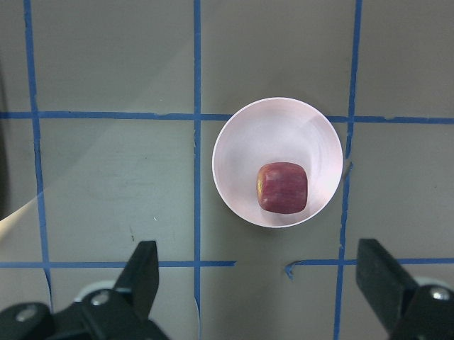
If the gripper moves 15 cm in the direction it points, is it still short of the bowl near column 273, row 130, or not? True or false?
true
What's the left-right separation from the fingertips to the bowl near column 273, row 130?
Approximately 4.2 cm right.
